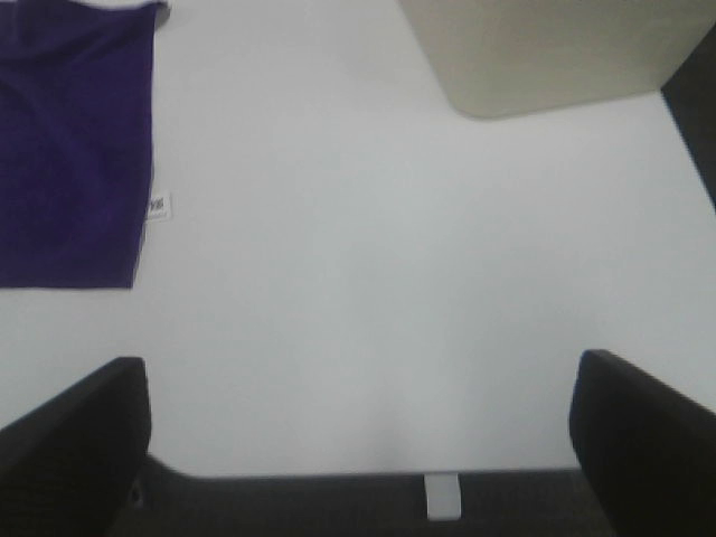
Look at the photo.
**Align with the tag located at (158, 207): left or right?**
The tag located at (158, 207)? left.

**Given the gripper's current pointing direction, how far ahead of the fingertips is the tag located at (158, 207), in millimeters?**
312 mm forward.

